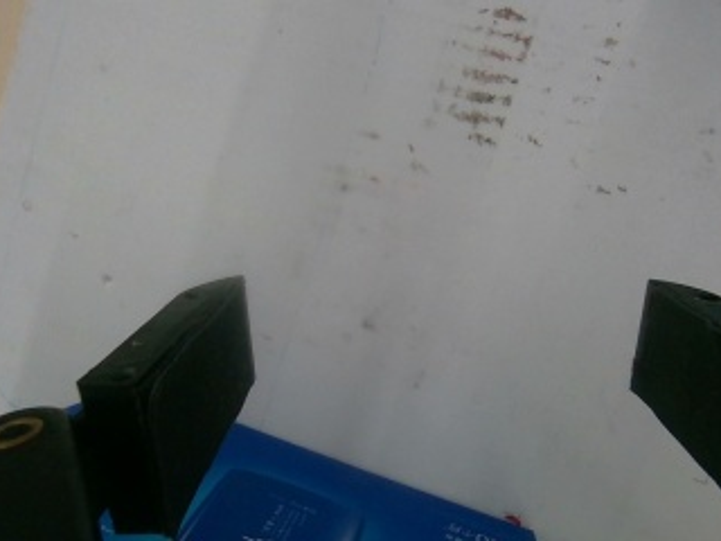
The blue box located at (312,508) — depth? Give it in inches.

Depth: 8.9 in.

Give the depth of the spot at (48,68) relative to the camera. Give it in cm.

Depth: 28.6 cm.

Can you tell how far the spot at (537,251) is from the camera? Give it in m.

Close to 0.249 m.

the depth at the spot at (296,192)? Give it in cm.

The camera is 26.8 cm from the spot at (296,192).

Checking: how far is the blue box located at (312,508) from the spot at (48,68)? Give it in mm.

278 mm

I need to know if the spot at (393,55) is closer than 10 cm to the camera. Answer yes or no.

No

